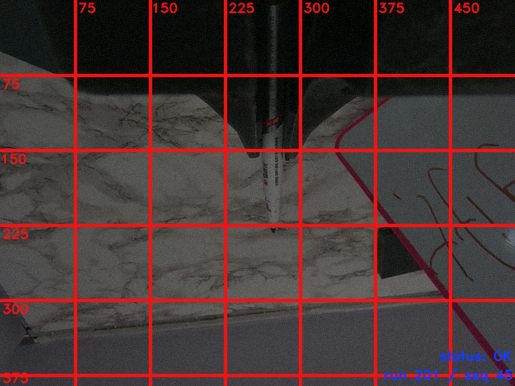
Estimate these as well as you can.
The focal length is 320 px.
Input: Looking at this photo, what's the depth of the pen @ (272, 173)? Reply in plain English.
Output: About 15.1 cm from the camera.
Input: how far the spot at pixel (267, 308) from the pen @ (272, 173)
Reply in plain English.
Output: Approximately 49.8 cm.
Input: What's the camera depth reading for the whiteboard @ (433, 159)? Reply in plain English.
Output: Approximately 30.5 cm.
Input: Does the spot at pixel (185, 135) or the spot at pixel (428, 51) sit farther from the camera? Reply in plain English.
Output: The spot at pixel (185, 135), by depth.
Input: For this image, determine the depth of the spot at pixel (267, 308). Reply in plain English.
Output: Approximately 59.2 cm.
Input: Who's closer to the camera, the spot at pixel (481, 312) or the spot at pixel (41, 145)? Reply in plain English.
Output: It looks like the spot at pixel (481, 312) is nearer.
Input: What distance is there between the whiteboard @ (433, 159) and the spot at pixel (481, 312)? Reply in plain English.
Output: Looks like 14.0 cm.
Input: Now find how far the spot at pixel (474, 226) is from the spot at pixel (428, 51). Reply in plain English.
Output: Roughly 29.3 cm in a straight line.
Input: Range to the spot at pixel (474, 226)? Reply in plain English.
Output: Its depth is about 26.6 cm.
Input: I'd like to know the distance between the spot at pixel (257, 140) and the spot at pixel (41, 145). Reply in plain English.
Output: Roughly 34.3 cm in a straight line.
